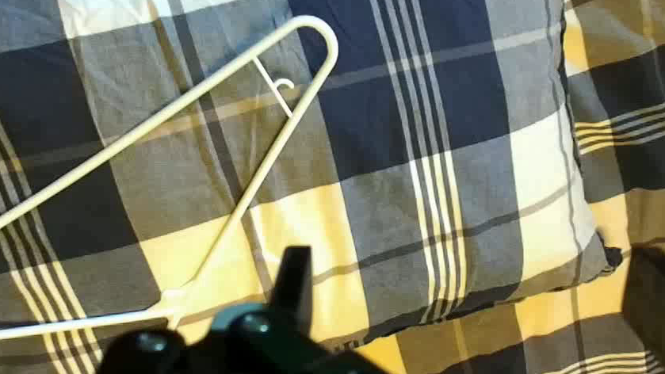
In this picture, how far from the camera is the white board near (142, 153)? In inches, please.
not found
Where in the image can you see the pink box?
not in frame
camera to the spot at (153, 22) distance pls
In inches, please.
16.4 inches
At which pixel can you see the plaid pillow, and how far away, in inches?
(391, 165), 18.1 inches
